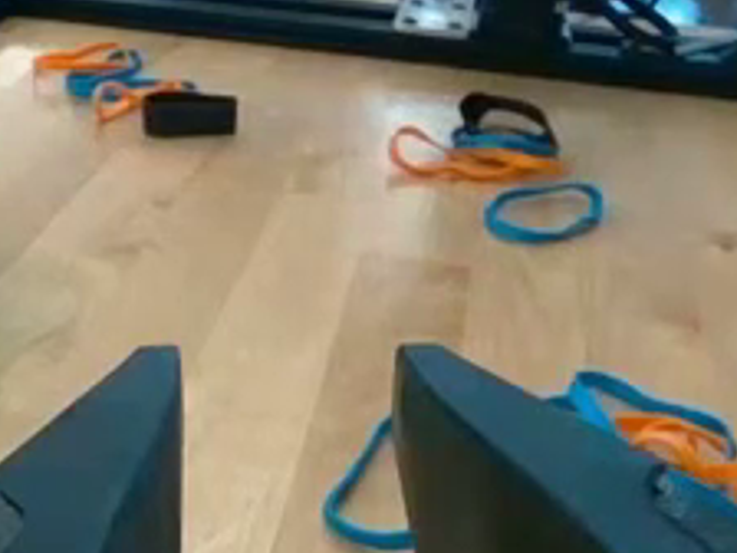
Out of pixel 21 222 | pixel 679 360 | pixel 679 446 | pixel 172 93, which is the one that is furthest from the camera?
pixel 172 93

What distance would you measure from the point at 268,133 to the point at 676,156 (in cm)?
22.5

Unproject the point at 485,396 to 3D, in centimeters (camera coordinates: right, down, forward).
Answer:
(1.0, 1.0, 9.5)

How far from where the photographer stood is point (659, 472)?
8.2 cm

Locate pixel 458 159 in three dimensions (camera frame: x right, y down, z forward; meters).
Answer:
(0.046, -0.063, 0.584)

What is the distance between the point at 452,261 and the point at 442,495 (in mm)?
394

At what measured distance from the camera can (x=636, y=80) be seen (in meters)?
0.723

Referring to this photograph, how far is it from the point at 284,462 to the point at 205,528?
1.59 inches

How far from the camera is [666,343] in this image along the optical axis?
444 mm

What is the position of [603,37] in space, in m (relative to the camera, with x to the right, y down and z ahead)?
(0.157, -0.163, 0.755)

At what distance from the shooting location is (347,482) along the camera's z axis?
0.344 m

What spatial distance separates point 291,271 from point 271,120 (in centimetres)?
17.7

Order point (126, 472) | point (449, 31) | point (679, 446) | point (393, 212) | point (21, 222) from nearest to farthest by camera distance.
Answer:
point (126, 472) < point (679, 446) < point (21, 222) < point (393, 212) < point (449, 31)

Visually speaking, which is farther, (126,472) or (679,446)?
(679,446)

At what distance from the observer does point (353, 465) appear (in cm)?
35.6

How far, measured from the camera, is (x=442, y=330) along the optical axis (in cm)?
43.5

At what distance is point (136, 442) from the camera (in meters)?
0.080

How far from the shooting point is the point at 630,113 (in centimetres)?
67.8

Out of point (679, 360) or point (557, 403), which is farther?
point (679, 360)

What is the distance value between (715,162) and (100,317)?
367 millimetres

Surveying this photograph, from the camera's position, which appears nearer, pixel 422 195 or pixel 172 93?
pixel 422 195

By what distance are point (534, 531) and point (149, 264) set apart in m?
0.391

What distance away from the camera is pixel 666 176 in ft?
1.946
